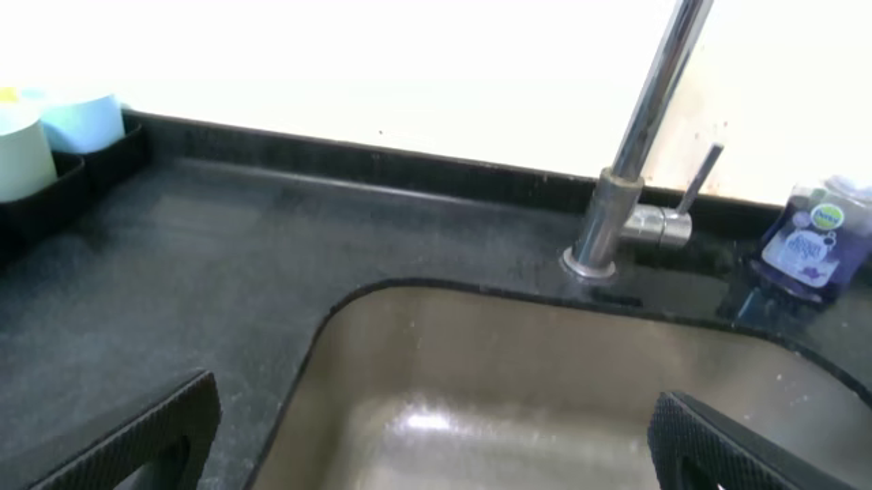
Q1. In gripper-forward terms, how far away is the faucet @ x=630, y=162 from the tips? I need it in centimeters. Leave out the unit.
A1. 29

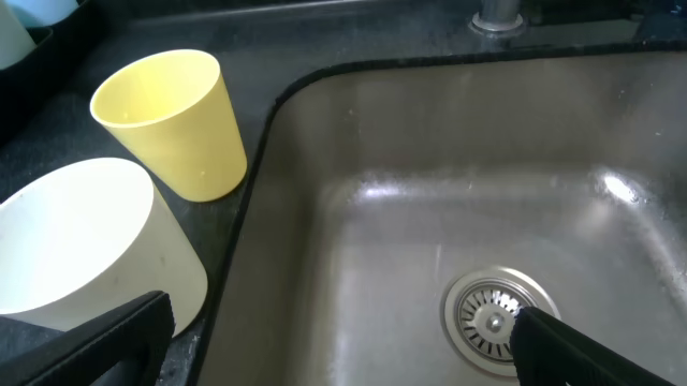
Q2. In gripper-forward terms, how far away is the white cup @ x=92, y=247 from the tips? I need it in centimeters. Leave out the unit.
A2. 4

